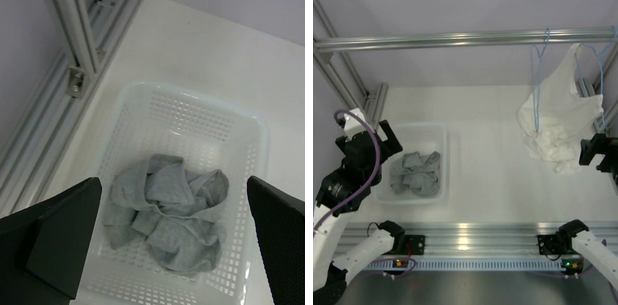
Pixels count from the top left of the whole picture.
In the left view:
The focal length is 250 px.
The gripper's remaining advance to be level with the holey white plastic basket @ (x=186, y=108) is 27.5 centimeters.
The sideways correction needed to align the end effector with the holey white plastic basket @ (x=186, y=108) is 2.6 centimeters to the right.
